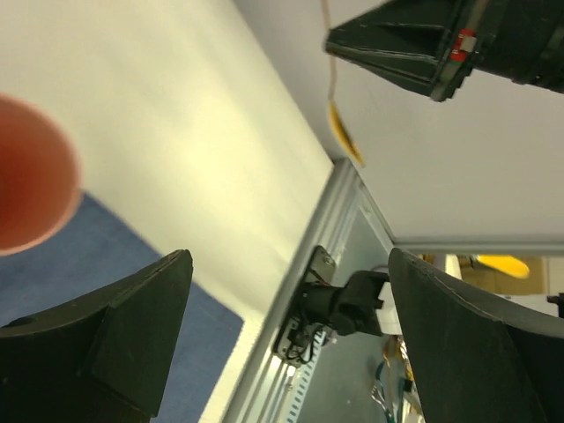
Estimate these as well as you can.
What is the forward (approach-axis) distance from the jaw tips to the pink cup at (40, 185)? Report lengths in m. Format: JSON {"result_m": 0.080}
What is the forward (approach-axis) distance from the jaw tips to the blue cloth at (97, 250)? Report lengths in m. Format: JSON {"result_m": 0.101}
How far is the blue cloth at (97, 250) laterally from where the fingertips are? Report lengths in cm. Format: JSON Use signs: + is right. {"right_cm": -18.4}
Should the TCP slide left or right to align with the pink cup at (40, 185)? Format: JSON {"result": "left"}
